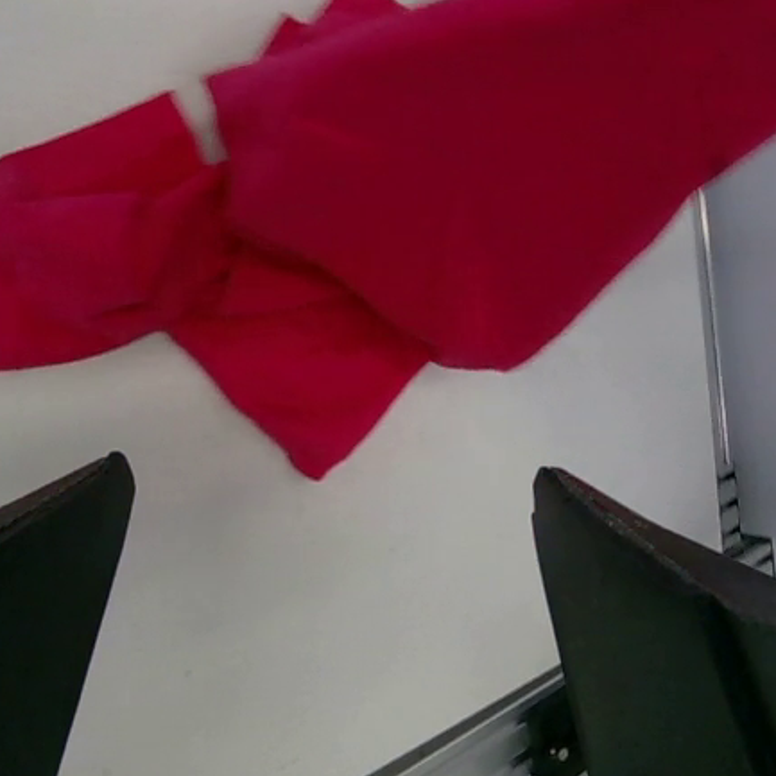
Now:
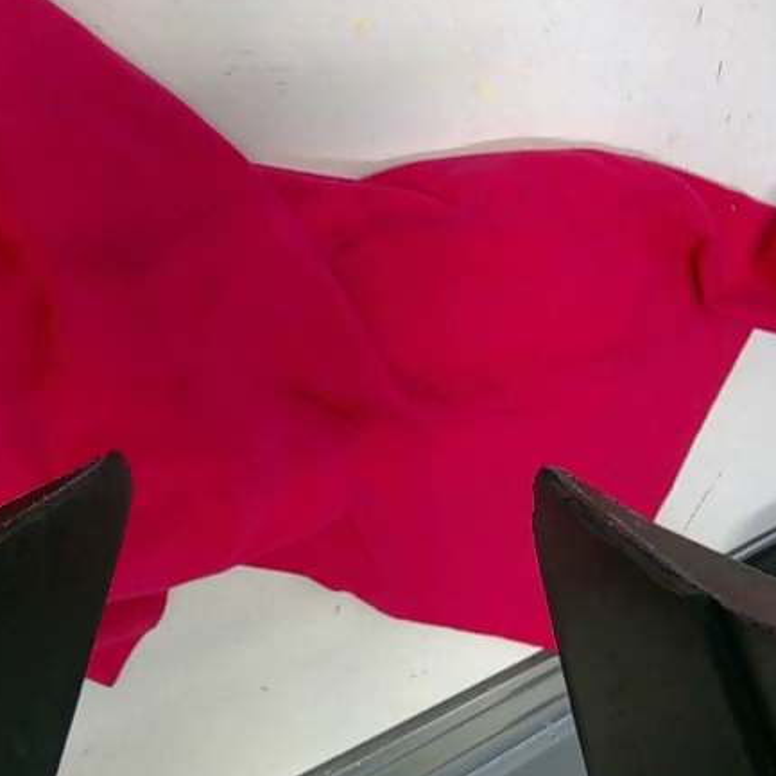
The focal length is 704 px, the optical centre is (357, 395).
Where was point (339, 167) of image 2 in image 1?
hidden
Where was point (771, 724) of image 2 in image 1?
on the gripper
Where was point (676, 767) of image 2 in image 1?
on the gripper
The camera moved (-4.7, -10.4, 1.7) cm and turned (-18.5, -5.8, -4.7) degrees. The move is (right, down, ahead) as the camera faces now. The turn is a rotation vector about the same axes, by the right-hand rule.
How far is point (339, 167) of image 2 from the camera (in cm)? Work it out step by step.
Same point in image 1: hidden, so can't triangulate
Depth by eye: about 31.2 cm
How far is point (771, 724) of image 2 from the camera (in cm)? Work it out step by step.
Same point in image 1: it moves with the camera, so can't triangulate
Depth by eye: about 6.3 cm
